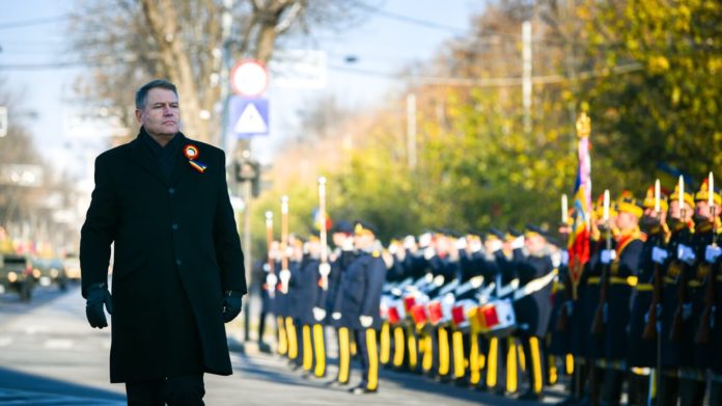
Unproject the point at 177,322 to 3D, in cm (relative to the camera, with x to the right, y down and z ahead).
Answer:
(-82, 53, 818)

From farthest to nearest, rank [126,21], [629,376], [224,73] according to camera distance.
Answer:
[126,21], [224,73], [629,376]

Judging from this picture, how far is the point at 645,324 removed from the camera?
14.5m

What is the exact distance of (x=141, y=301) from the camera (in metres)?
8.16

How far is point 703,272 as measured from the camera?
1341 cm

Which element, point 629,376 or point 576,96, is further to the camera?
point 576,96

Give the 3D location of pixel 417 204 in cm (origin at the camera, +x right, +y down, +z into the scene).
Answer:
(138, 3, 4475)

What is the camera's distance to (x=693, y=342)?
1365 cm

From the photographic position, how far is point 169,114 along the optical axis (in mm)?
8344

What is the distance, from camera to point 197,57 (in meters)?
49.2

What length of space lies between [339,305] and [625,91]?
966 centimetres

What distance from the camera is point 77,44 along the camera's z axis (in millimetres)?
46219

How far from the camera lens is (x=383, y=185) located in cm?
4828

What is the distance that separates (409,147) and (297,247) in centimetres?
4542

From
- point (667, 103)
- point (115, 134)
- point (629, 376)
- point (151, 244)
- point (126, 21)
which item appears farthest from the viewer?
point (115, 134)

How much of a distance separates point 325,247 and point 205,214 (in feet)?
47.1

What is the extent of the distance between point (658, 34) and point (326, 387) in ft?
31.4

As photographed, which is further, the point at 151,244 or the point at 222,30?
the point at 222,30

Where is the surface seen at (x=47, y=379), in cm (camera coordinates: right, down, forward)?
(-315, 177, 1838)

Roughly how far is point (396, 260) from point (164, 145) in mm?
16397

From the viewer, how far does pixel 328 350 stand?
27.8 m

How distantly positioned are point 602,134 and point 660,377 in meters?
15.9

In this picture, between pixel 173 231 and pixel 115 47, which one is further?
pixel 115 47
